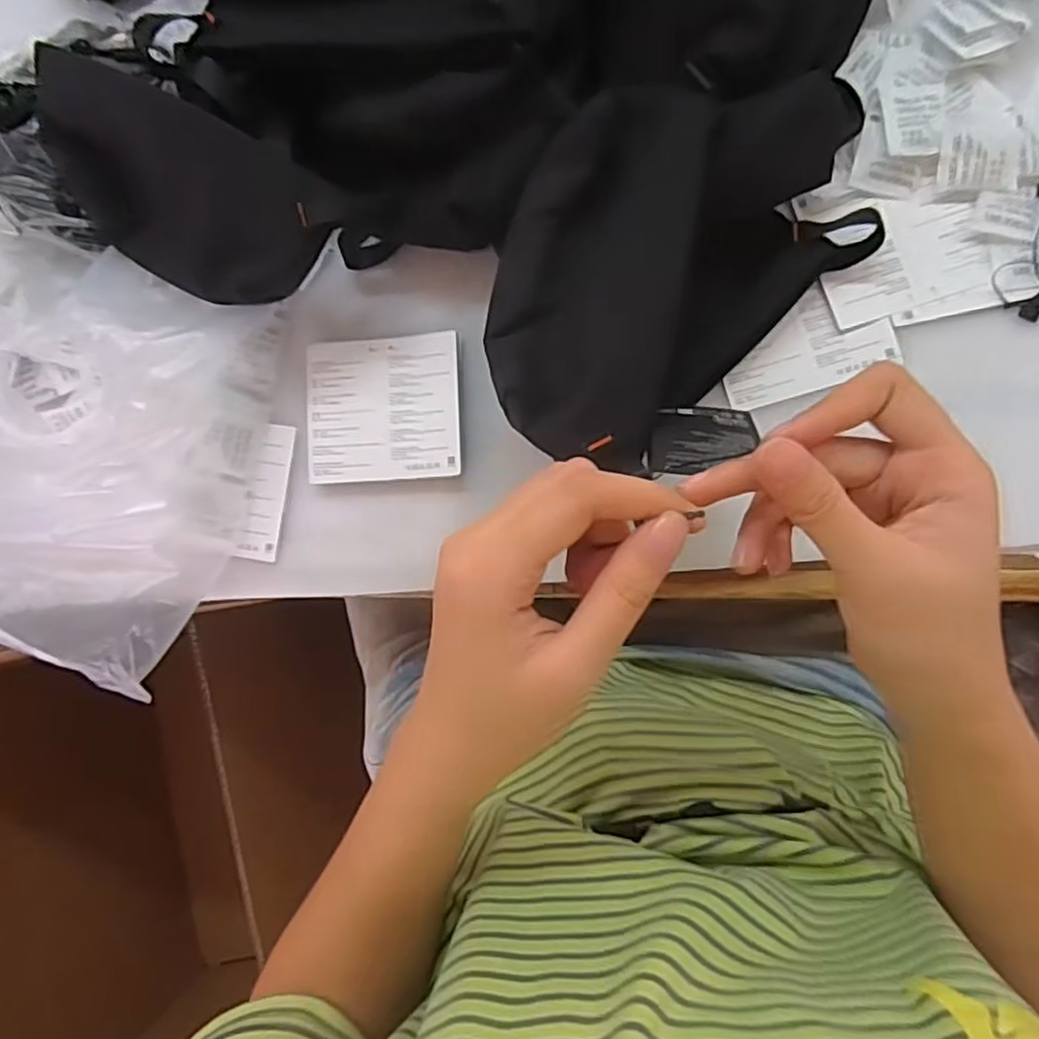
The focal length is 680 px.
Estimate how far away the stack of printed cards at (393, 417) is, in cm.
42.8
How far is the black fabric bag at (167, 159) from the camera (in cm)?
38.1
